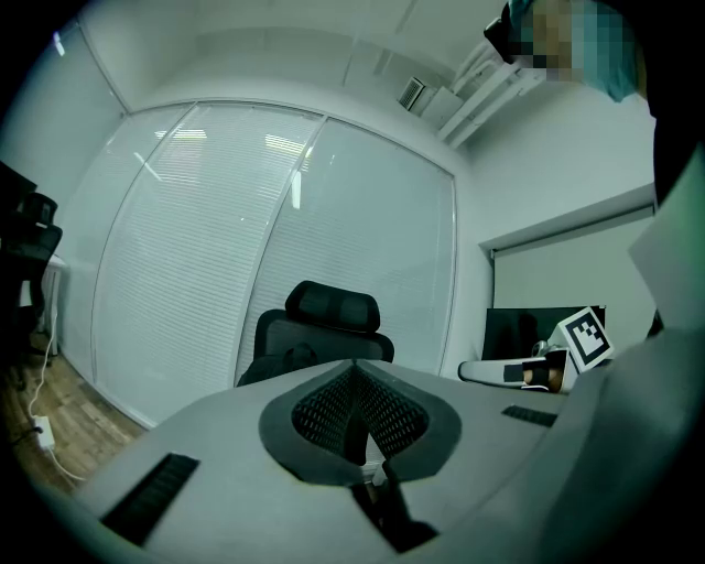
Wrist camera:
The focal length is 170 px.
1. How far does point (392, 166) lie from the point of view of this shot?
Roughly 104.3 centimetres from the viewpoint.
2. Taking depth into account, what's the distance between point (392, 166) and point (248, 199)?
About 97.2 centimetres, straight-line.
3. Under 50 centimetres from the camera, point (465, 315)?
no
